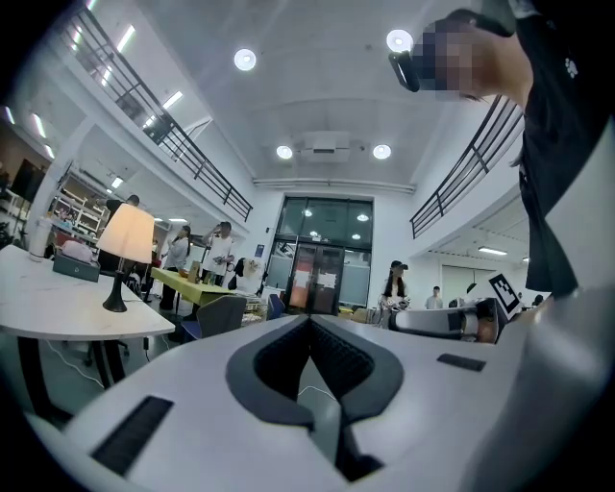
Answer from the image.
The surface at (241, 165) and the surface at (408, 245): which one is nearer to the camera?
The surface at (408, 245) is the nearer one.

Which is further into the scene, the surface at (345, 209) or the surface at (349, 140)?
The surface at (345, 209) is the farther one.

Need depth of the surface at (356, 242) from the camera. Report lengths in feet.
Depth: 15.4 feet.

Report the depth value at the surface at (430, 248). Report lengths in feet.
Its depth is about 10.4 feet.

